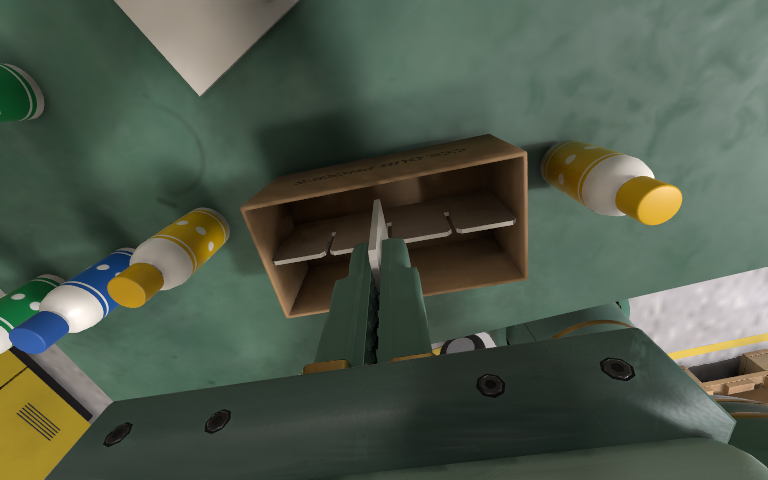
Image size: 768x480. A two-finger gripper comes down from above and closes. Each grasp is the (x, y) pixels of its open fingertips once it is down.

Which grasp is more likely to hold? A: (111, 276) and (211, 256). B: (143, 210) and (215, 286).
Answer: A

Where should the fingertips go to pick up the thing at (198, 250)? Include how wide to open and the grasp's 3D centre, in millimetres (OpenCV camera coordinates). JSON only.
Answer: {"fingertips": [[125, 233], [194, 292]], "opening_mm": 58, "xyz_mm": [-154, 17, 222]}

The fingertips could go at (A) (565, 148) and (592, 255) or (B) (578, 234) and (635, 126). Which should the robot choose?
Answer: B

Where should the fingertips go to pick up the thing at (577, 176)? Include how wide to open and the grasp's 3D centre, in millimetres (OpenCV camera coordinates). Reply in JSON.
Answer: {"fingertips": [[586, 226], [649, 140]], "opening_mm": 58, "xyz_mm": [142, -33, 196]}

